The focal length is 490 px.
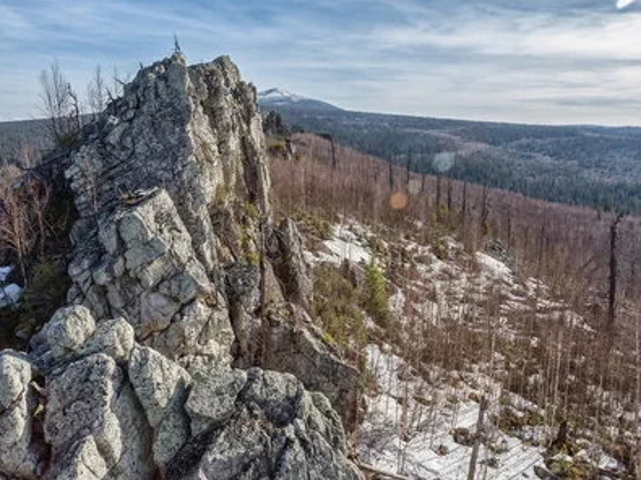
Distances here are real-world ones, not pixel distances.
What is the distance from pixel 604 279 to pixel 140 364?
80.7 meters

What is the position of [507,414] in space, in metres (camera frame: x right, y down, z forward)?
(10.69, 9.96, 27.34)

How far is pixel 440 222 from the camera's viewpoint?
76337 millimetres

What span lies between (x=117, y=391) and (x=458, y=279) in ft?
146

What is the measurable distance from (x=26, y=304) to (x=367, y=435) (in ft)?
50.3

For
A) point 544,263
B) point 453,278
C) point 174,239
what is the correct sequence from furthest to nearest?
point 544,263 → point 453,278 → point 174,239

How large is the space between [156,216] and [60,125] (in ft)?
123

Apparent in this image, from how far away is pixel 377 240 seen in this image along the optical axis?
5073 centimetres

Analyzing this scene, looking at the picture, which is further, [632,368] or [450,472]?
[632,368]

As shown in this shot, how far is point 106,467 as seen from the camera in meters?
11.3

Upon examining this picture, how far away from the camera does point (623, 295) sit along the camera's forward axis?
64.6 m

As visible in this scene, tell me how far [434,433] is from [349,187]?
52598 millimetres

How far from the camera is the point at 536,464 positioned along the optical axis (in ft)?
74.4

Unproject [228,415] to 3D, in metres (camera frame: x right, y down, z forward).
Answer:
(-2.23, 4.34, 12.61)

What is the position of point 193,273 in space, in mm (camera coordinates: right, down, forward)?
(-4402, 1164, 18078)

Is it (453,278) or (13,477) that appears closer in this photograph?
(13,477)

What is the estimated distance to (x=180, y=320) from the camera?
17.8 m

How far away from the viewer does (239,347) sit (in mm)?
20990

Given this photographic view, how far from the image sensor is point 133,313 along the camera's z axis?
57.4 feet

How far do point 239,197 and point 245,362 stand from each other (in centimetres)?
874

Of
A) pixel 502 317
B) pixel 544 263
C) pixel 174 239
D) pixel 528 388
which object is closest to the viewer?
pixel 174 239

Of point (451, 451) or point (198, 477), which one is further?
point (451, 451)

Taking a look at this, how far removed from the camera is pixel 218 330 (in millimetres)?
19125
